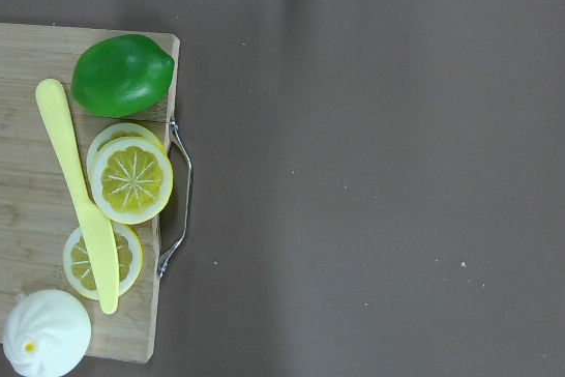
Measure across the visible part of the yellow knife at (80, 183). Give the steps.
True span ≈ 16.8 cm
Endpoints: (48, 79), (117, 303)
Span in pixels = √((117 - 48)² + (303 - 79)²) = 234 px
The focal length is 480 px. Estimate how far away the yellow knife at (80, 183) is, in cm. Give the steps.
Depth = focal length · true span / span in pixels = 480 · 16.8 / 234 = 34.5 cm
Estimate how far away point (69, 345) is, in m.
0.322
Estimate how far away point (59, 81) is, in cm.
35.5
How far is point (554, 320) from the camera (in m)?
0.332
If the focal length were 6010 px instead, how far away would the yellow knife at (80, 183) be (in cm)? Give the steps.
Depth = focal length · true span / span in pixels = 6010 · 16.8 / 234 = 431.5 cm
